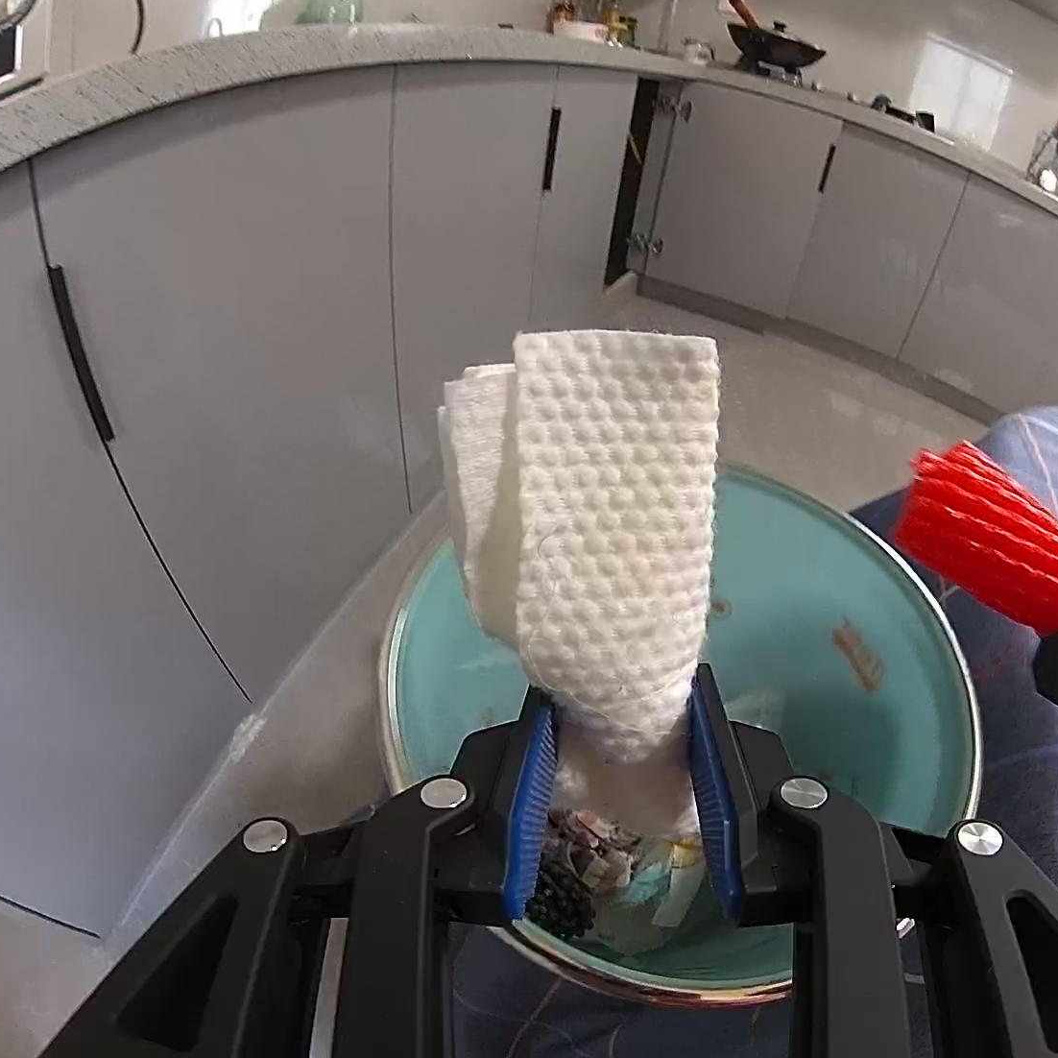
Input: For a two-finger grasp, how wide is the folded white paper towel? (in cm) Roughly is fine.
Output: 4 cm wide.
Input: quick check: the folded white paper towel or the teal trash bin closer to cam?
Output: That would be the folded white paper towel.
